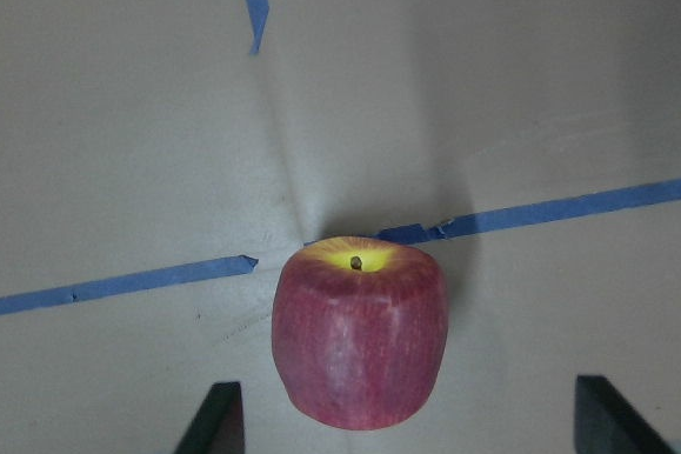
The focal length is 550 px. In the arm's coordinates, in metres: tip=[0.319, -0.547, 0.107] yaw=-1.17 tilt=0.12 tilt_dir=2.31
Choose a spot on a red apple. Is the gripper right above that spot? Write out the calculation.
Red apple: at (360, 305)
Going straight down, the gripper lands at: (411, 332)
Offset right in the picture ≈ -0.019 m
Offset up in the picture ≈ 0.012 m
Picture right, in the arm's axes = (cos(yaw), sin(yaw)) = (cos(-1.17), sin(-1.17)) = (0.390, -0.921)
Picture up, in the arm's axes = (-sin(yaw), cos(yaw)) = (0.921, 0.390)
Move = offset right × picture right + offset up × picture up = -0.019 × (0.390, -0.921) + 0.012 × (0.921, 0.390) = (0.004, 0.022) m
Target = tip + move = (0.319, -0.547) + (0.004, 0.022) = (0.323, -0.525) m
Distance to move = √(0.004² + 0.022²) = 0.022 m
Lined up (within 0.02 m)? 0.022 ≥ 0.02, so no
